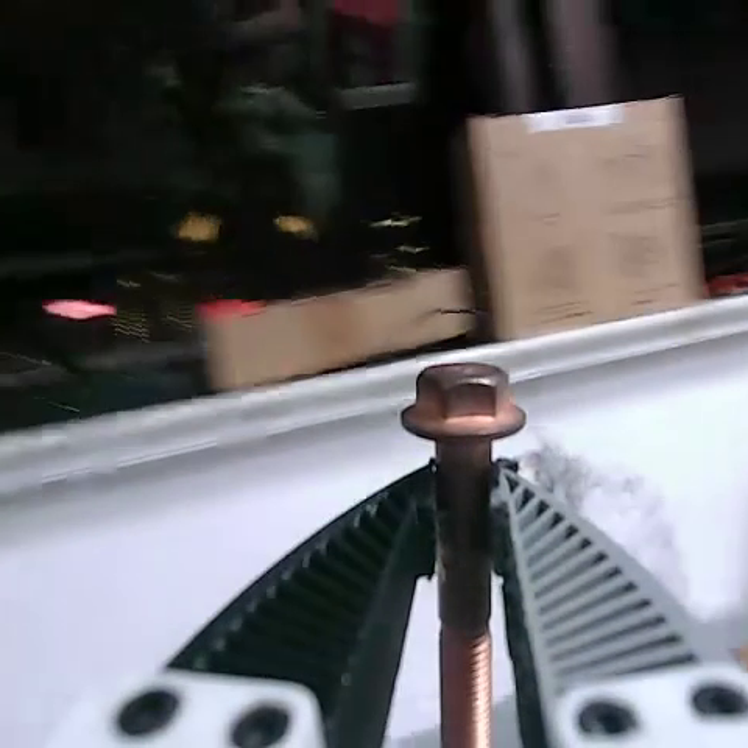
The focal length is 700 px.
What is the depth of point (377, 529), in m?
0.112
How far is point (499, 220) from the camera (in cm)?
58.1
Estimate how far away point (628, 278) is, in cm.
62.4
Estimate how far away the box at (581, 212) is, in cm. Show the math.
Real size ≈ 18.6 cm
Endpoints: (569, 109), (594, 322)
Size in pixels = √((594 - 569)² + (322 - 109)²) = 214 px
Distance from the camera = focal length · real size / size in pixels = 700 · 18.6 / 214 = 60.8 cm
